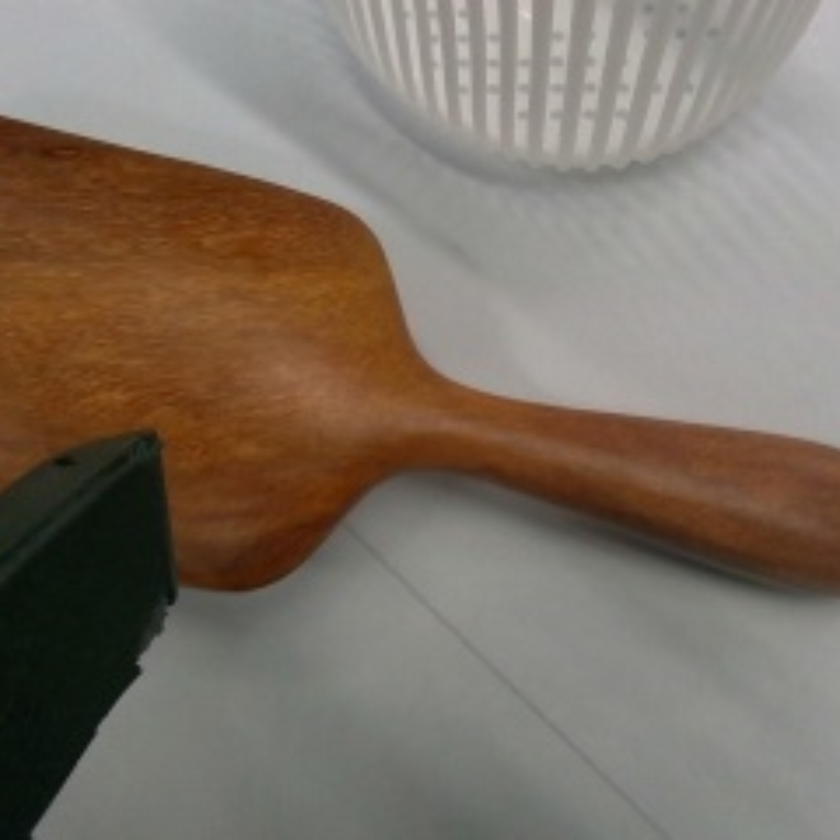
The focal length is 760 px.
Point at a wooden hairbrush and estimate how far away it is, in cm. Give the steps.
Position in the image: (260, 393)
Endpoints: (273, 578), (352, 216)
Span in the image = √((352 - 273)² + (578 - 216)²) = 371 px
Real span ≈ 7.4 cm
Distance = focal length × real span / span in the image = 760 × 7.4 / 371 = 15.2 cm
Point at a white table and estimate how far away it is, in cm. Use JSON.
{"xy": [820, 736], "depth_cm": 15.4}
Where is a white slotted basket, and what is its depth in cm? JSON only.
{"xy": [572, 78], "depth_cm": 15.2}
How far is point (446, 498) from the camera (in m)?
0.172
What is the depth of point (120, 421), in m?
0.137
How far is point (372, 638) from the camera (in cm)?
16.5
